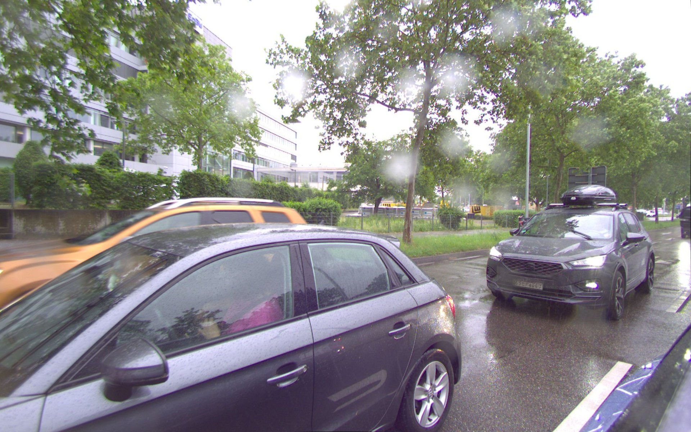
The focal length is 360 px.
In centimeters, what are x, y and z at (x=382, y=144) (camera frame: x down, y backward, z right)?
(-655, -3587, 416)

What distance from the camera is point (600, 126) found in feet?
72.9

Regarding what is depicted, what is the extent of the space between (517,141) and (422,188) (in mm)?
10897

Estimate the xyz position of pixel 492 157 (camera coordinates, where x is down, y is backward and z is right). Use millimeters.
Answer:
(-3777, -25935, 11024)

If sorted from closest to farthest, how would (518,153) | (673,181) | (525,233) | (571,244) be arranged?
(571,244) < (525,233) < (518,153) < (673,181)

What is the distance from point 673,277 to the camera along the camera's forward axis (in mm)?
8700

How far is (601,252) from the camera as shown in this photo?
5061 millimetres

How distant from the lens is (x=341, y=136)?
1503cm

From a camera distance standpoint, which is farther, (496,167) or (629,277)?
(496,167)

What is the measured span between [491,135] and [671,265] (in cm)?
1524

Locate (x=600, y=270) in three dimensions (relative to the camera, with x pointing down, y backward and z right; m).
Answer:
(0.78, -4.94, 3.60)

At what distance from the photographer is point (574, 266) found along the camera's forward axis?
4.96 metres

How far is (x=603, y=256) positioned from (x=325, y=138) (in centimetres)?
1023

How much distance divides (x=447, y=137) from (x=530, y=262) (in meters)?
13.3

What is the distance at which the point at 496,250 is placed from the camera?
6.05m

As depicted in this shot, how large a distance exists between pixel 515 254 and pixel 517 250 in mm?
78

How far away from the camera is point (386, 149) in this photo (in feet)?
117

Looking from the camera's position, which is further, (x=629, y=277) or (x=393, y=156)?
(x=393, y=156)

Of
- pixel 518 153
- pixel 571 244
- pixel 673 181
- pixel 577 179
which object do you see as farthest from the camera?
pixel 673 181

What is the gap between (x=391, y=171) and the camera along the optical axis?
34086 mm

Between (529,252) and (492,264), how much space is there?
0.61 meters

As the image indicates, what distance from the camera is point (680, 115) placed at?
118 feet
